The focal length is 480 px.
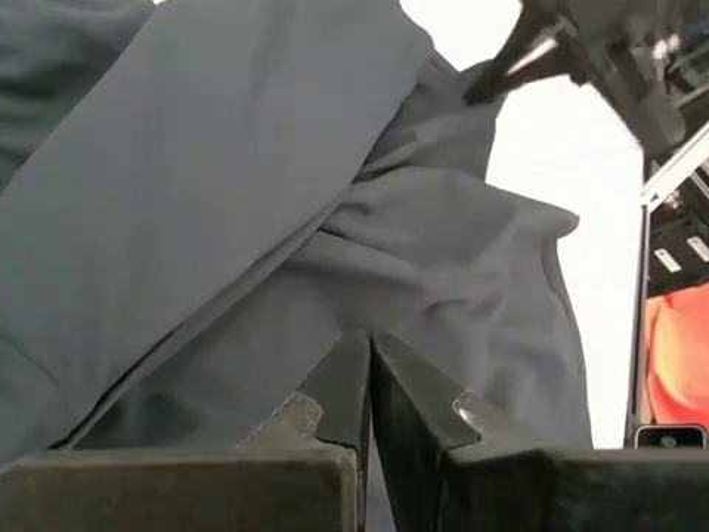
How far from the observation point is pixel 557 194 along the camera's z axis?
446 millimetres

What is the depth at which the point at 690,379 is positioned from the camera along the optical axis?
7.144ft

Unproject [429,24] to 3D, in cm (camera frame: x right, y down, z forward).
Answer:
(6.4, -20.8, 41.7)

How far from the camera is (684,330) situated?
7.648ft

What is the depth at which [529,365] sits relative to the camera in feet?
1.047

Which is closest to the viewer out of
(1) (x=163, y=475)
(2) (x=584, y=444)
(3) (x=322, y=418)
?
(1) (x=163, y=475)

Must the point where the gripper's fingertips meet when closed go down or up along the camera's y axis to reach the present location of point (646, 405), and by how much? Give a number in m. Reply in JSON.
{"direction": "down", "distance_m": 0.094}

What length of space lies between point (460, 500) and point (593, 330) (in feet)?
1.290

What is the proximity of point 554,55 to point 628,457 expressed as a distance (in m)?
0.321

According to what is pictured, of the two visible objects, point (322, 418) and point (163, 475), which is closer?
point (163, 475)

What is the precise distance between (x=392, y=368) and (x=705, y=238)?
74.6cm

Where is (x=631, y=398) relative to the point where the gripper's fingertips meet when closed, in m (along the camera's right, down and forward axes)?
(0.218, 0.086, 0.285)

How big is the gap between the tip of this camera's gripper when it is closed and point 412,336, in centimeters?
15.5

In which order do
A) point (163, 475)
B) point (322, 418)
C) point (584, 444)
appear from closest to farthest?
point (163, 475) → point (322, 418) → point (584, 444)

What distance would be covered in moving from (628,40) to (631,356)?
26.8cm

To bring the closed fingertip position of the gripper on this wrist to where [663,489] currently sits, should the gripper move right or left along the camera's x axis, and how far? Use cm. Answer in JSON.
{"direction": "right", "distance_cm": 2.0}

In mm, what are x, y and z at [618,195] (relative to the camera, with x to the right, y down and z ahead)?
(277, -74, 521)

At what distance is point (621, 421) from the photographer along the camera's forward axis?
37.4 centimetres

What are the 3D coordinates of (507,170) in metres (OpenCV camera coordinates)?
(0.127, -0.080, 0.410)

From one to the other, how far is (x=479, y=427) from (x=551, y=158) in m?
0.450

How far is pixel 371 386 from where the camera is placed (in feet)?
0.284

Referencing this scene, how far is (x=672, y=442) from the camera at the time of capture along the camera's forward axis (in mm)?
343

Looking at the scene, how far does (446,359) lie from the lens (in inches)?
10.53

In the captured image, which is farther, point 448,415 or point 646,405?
point 646,405

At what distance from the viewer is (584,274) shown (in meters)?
0.424

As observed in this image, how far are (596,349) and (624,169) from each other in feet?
0.857

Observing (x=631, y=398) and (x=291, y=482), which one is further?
(x=631, y=398)
